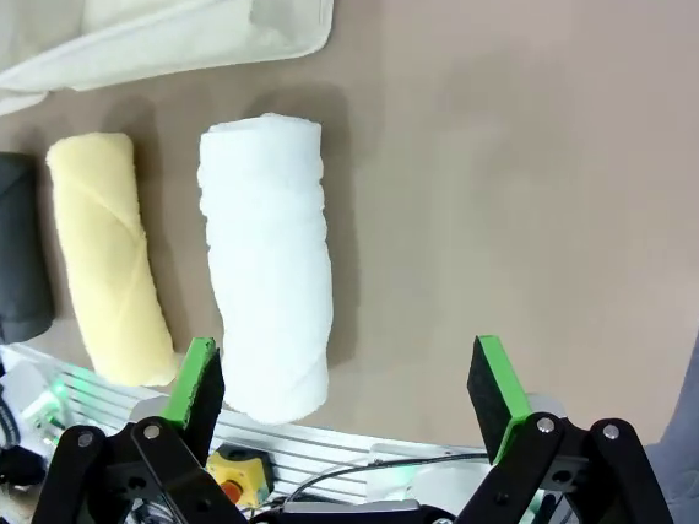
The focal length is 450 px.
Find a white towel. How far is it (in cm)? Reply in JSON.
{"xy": [266, 303], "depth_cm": 27.3}
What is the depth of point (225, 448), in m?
0.598
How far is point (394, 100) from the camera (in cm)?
29.5
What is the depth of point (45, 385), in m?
0.675
